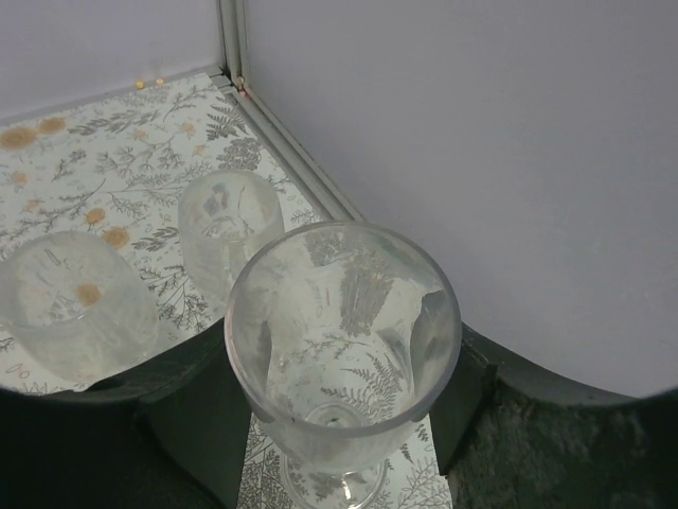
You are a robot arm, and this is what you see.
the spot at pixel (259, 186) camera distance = 10 inches
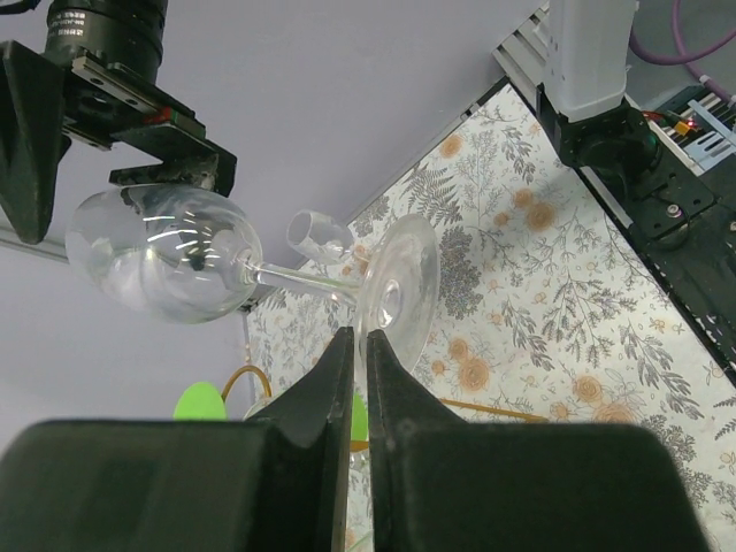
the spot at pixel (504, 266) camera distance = 23 inches
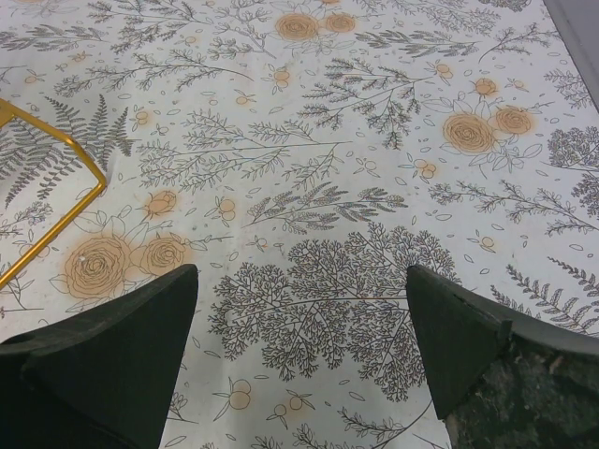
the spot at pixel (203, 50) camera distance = 13 inches
